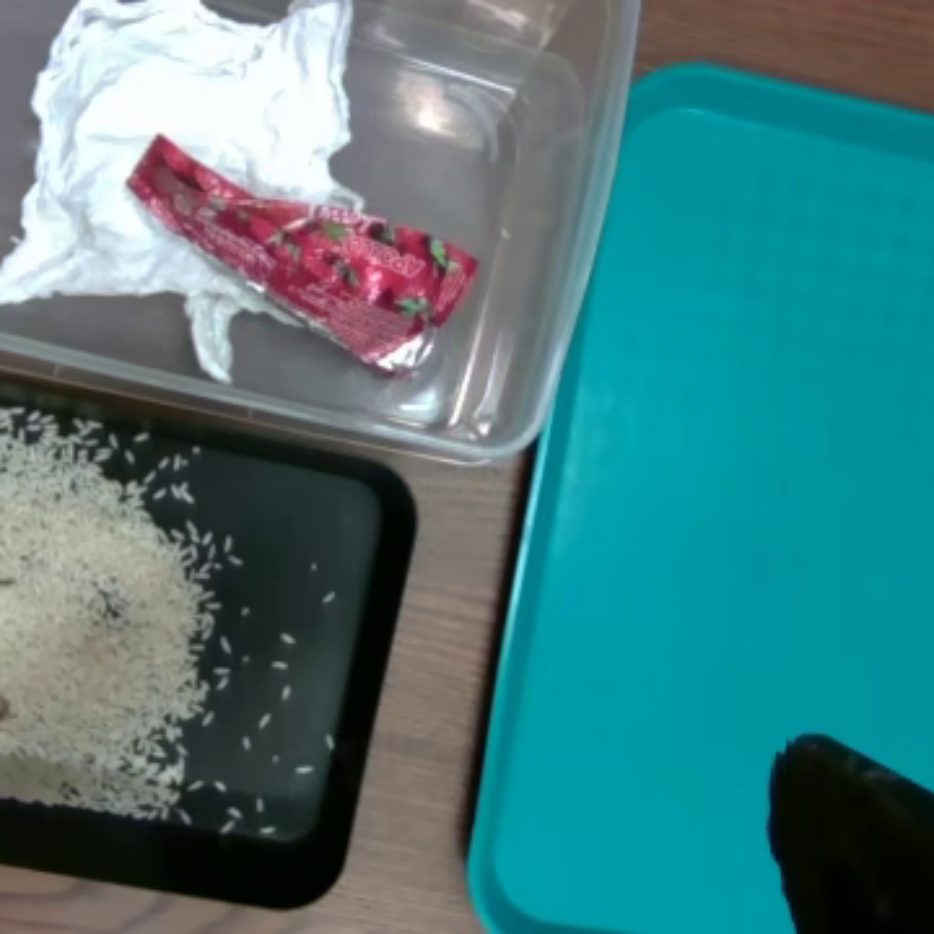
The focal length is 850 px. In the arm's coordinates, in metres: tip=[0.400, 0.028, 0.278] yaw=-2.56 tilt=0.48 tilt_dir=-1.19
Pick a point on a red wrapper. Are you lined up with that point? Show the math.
Red wrapper: pixel (374, 281)
Going straight down, the gripper lands at: (304, 553)
Error right in the picture ≈ 0.025 m
Error up in the picture ≈ 0.113 m
Picture right, in the arm's axes = (cos(yaw), sin(yaw)) = (cos(-2.56), sin(-2.56)) = (-0.836, -0.549)
Picture up, in the arm's axes = (-sin(yaw), cos(yaw)) = (0.549, -0.836)
Move = error right * picture right + error up * picture up = 0.025 * (-0.836, -0.549) + 0.113 * (0.549, -0.836) = (0.041, -0.108) m
Target = tip + move = (0.400, 0.028) + (0.041, -0.108) = (0.441, -0.080) m
Distance to move = sqrt(0.041^2 + (-0.108)^2) = 0.116 m
Lined up (within 0.02 m)? 0.116 >= 0.02, so no
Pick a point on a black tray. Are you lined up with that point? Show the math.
Black tray: pixel (315, 509)
Going straight down, the gripper lands at: (304, 553)
Error right in the picture ≈ 0.004 m
Error up in the picture ≈ 0.019 m
Picture right, in the arm's axes = (cos(yaw), sin(yaw)) = (cos(-2.56), sin(-2.56)) = (-0.836, -0.549)
Picture up, in the arm's axes = (-sin(yaw), cos(yaw)) = (0.549, -0.836)
Move = error right * picture right + error up * picture up = 0.004 * (-0.836, -0.549) + 0.019 * (0.549, -0.836) = (0.007, -0.018) m
Target = tip + move = (0.400, 0.028) + (0.007, -0.018) = (0.407, 0.010) m
Distance to move = sqrt(0.007^2 + (-0.018)^2) = 0.019 m
Lined up (within 0.02 m)? 0.019 < 0.02, so yes
